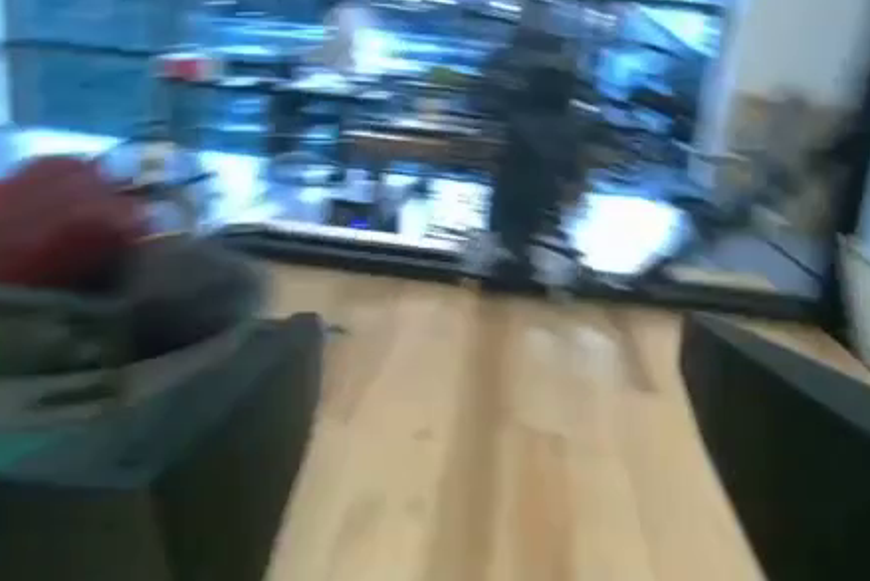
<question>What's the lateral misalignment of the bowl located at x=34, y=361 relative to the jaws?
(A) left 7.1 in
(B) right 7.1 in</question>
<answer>(A)</answer>
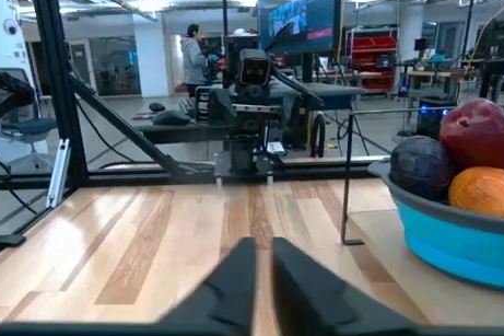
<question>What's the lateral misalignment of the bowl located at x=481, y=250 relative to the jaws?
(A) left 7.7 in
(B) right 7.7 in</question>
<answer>(B)</answer>
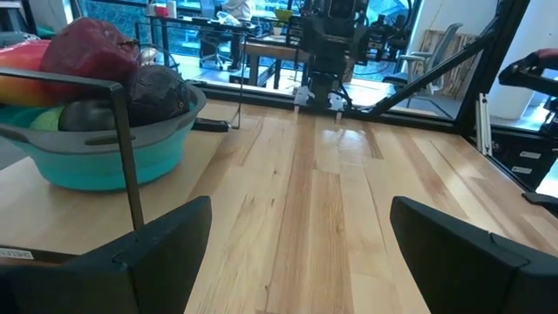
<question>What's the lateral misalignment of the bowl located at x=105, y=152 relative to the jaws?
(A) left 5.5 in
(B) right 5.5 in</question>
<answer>(A)</answer>
